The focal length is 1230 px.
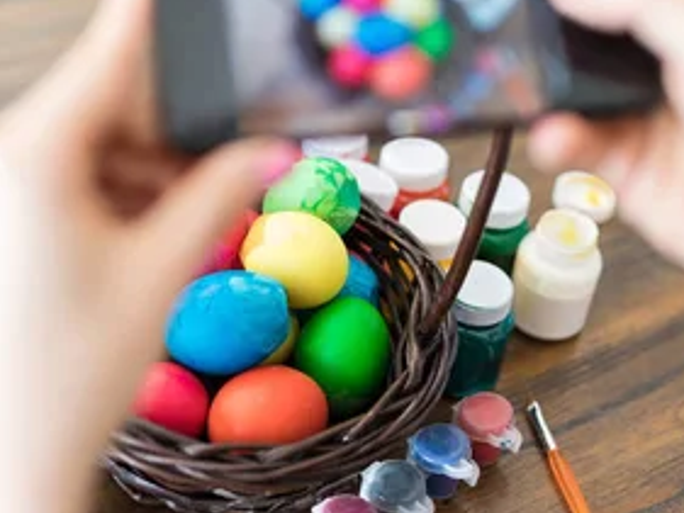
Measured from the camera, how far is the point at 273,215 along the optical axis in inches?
30.5

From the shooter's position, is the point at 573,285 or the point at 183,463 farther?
the point at 573,285

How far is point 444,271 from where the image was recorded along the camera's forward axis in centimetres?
84

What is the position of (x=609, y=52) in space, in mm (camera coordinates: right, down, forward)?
(127, -97, 588)

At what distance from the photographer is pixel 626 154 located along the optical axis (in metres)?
0.64

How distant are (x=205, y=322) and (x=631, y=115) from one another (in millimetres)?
271

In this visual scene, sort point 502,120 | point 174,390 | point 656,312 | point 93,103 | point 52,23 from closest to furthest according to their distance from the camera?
1. point 93,103
2. point 502,120
3. point 174,390
4. point 656,312
5. point 52,23

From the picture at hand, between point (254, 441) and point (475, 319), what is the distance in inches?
6.8

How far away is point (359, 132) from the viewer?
569 mm

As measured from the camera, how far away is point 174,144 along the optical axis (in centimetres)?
55

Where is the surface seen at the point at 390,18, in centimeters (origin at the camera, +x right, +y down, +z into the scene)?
(2, -11, 59)

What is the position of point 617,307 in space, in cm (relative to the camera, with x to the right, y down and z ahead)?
(20, 4, 88)

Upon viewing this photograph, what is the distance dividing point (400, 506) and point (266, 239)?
18 cm

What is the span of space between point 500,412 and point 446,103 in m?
0.25

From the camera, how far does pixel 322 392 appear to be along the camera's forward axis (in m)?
0.73

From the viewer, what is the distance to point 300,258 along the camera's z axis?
2.46ft

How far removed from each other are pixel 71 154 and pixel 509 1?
9.5 inches

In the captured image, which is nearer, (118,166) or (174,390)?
(118,166)

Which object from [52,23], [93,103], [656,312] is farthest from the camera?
[52,23]

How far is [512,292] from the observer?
2.64ft

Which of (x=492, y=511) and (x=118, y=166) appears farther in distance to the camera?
(x=492, y=511)

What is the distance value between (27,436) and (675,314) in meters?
0.57

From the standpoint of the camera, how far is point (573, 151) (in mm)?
602
